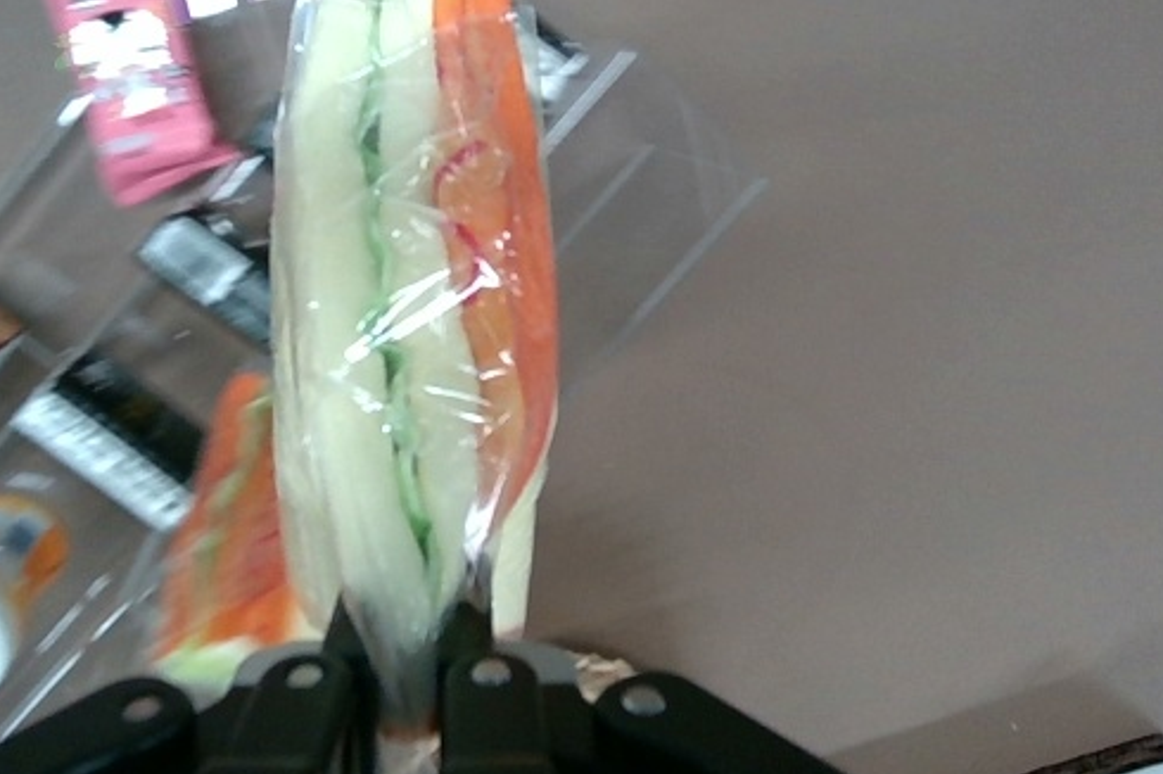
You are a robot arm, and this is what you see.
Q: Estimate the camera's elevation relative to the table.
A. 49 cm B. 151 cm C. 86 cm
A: A
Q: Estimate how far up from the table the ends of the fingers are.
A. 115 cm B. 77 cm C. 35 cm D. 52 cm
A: C
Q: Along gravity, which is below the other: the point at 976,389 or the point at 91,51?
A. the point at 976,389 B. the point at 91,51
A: A
